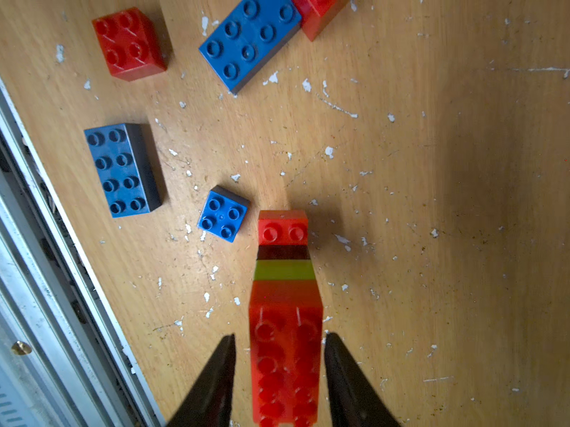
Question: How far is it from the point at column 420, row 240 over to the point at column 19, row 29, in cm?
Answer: 34.5 cm.

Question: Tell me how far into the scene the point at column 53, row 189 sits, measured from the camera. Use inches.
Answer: 7.6 in.

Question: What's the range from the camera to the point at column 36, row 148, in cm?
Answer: 18.3 cm.

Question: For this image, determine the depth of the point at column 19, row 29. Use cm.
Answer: 16.0 cm.

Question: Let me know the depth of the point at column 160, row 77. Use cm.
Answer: 17.2 cm.

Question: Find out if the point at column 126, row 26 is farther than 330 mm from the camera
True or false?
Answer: False.

